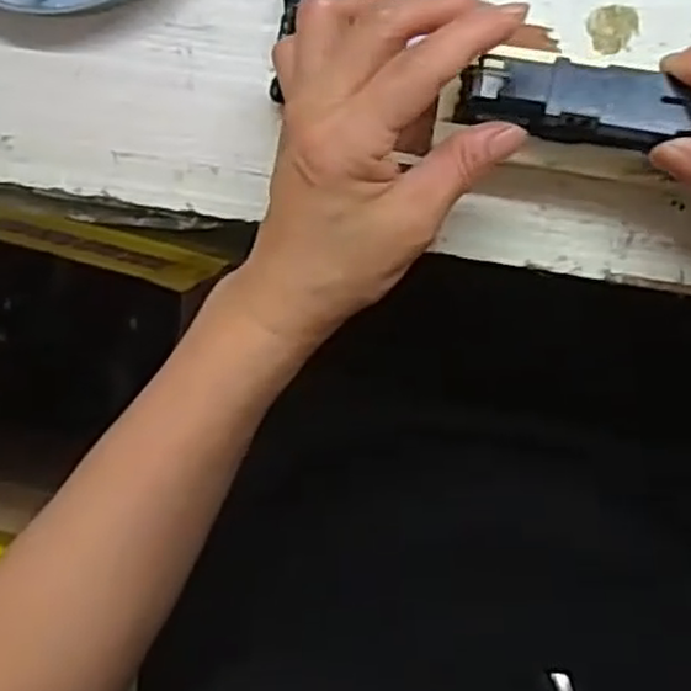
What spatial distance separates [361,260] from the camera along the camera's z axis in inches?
11.44

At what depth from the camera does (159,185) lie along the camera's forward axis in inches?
14.51

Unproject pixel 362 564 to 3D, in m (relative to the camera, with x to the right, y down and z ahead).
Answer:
(0.007, 0.087, 0.384)

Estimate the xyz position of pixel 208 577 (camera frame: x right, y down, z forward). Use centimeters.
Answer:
(-5.2, 8.6, 36.1)

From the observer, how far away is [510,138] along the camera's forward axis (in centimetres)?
30.2

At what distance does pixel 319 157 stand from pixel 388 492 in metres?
0.172

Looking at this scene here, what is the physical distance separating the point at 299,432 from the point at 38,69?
19.0 centimetres

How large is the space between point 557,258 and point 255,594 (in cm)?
17.7

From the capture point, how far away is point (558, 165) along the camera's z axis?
33.3cm

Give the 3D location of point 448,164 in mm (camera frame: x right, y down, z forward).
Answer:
(35, -62, 295)

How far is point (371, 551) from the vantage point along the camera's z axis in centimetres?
38.6

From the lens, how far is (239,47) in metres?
0.359

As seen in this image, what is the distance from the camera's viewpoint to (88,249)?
70.5 centimetres

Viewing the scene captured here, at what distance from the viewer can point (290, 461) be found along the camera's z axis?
1.243ft

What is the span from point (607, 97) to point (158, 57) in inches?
7.30

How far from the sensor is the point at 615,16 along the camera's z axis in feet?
1.110
